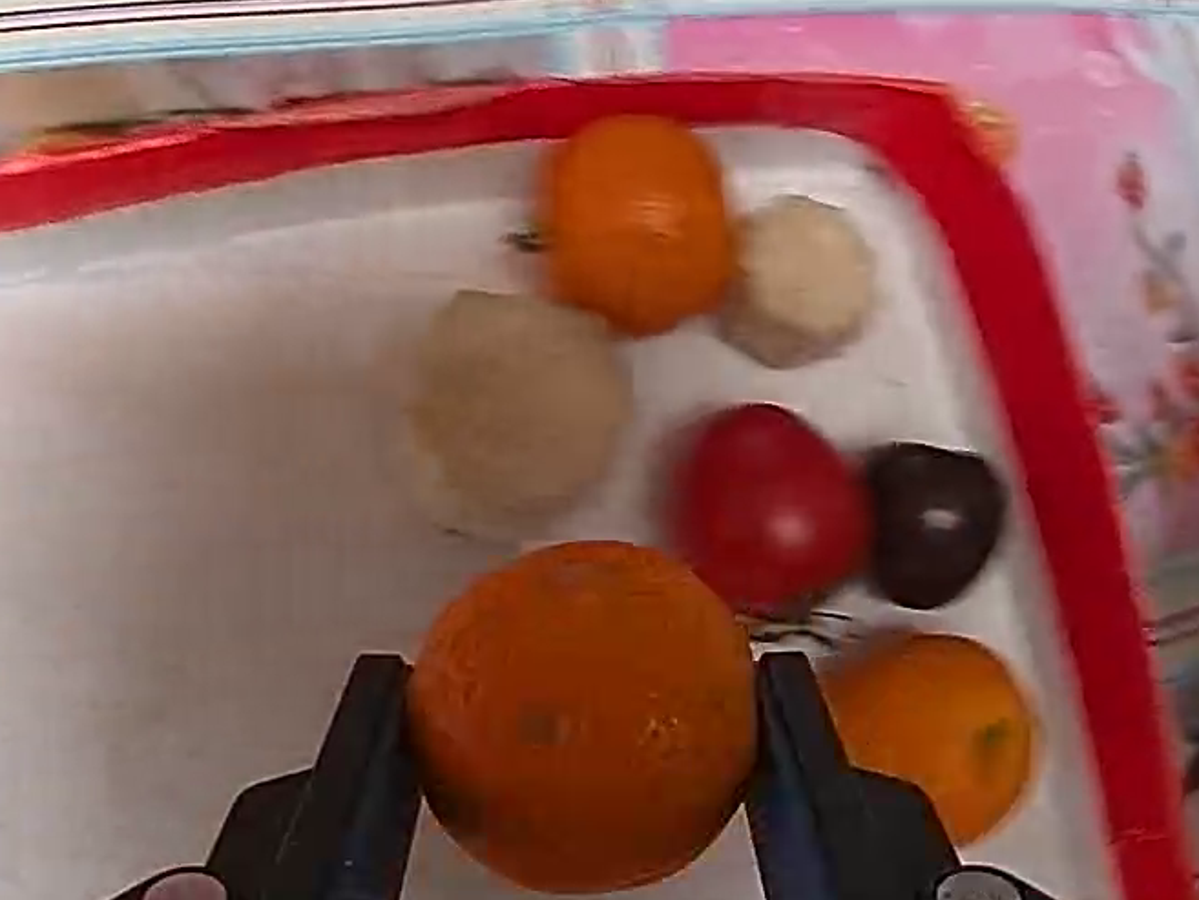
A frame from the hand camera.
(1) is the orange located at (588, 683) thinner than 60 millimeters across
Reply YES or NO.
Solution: YES.
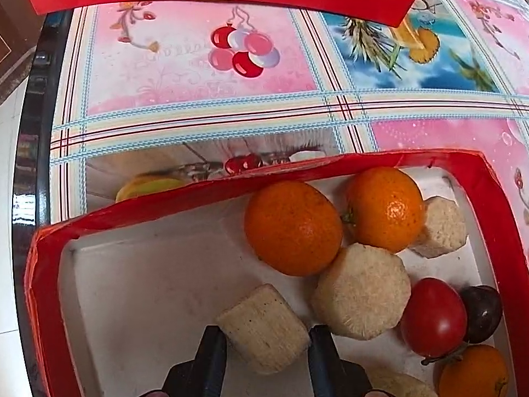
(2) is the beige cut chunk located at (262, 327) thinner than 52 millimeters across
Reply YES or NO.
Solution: YES.
